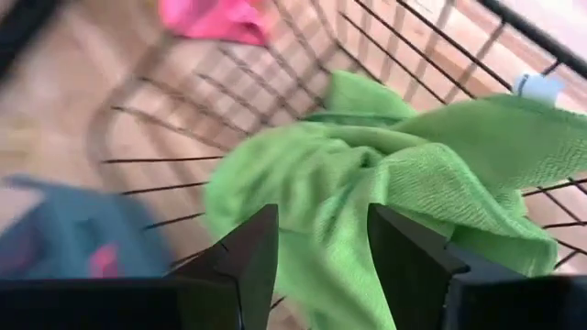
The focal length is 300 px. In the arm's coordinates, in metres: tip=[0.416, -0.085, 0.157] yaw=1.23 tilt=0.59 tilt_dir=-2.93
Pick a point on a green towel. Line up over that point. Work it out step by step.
Green towel: pixel (443, 164)
Where the gripper would land: (349, 213)
Error right in the image ≈ 0.047 m
Error up in the image ≈ 0.024 m
Image right, in the arm's axes = (cos(yaw), sin(yaw)) = (cos(1.23), sin(1.23)) = (0.334, 0.942)
Image up, in the arm's axes = (-sin(yaw), cos(yaw)) = (-0.942, 0.334)
Move = error right × image right + error up × image up = 0.047 × (0.334, 0.942) + 0.024 × (-0.942, 0.334) = (-0.007, 0.052) m
Goal = tip + move = (0.416, -0.085) + (-0.007, 0.052) = (0.409, -0.033) m
Distance to move = √((-0.007)² + 0.052²) = 0.052 m
Lined up already (within 0.02 m)? 0.052 ≥ 0.02, so no
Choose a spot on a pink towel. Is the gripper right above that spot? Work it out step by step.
Pink towel: pixel (223, 19)
Where the gripper would land: (349, 213)
Error right in the image ≈ -0.145 m
Error up in the image ≈ 0.203 m
Image right, in the arm's axes = (cos(yaw), sin(yaw)) = (cos(1.23), sin(1.23)) = (0.334, 0.942)
Image up, in the arm's axes = (-sin(yaw), cos(yaw)) = (-0.942, 0.334)
Move = error right × image right + error up × image up = -0.145 × (0.334, 0.942) + 0.203 × (-0.942, 0.334) = (-0.240, -0.069) m
Goal = tip + move = (0.416, -0.085) + (-0.240, -0.069) = (0.176, -0.154) m
Distance to move = √((-0.240)² + (-0.069)²) = 0.250 m
Lined up (within 0.02 m)? 0.250 ≥ 0.02, so no
